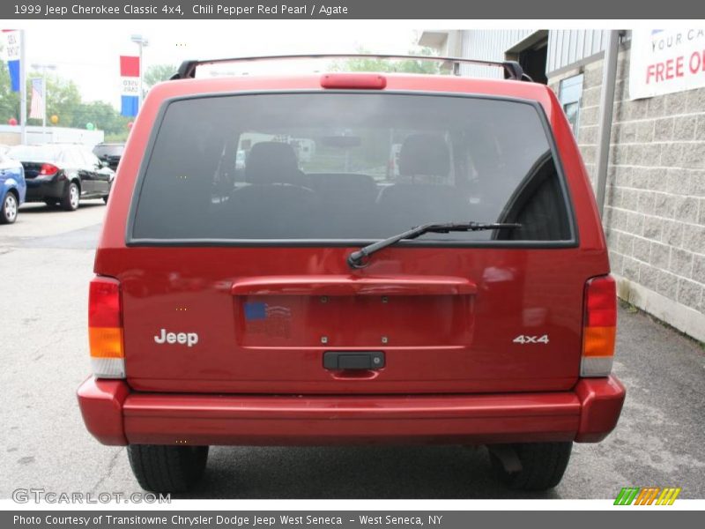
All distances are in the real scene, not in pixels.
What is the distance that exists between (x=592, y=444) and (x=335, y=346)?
7.02ft

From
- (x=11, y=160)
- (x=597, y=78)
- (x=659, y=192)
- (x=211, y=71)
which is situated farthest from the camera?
(x=11, y=160)

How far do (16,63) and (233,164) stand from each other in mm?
26365

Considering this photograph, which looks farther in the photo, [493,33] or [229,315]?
[493,33]

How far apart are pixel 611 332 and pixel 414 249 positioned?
2.86 ft

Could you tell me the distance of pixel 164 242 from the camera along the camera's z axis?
289 cm

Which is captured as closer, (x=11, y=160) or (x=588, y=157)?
(x=588, y=157)

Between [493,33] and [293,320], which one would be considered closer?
[293,320]

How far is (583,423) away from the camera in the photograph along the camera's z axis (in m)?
2.97

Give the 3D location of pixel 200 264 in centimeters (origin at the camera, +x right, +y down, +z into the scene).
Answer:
(-58, 0, 288)

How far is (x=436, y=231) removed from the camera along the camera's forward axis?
2898mm

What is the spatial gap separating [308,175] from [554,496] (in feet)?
6.36

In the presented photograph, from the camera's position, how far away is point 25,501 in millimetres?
3520

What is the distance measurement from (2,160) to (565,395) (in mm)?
14731

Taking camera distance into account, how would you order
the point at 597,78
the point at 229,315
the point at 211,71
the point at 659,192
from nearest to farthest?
the point at 229,315, the point at 211,71, the point at 659,192, the point at 597,78

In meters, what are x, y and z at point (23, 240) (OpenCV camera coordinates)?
(-5.67, -0.42, 13.02)

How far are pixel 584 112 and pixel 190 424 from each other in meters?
8.42

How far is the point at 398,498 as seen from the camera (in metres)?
3.56

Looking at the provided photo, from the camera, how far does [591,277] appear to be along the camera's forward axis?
2.97 meters

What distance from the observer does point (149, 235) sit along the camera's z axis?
292 cm

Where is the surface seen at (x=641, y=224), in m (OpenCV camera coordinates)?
(3.03, -0.42, 7.90)

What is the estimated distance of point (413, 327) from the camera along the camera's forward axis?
294 centimetres

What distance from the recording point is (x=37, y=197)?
18.1 meters
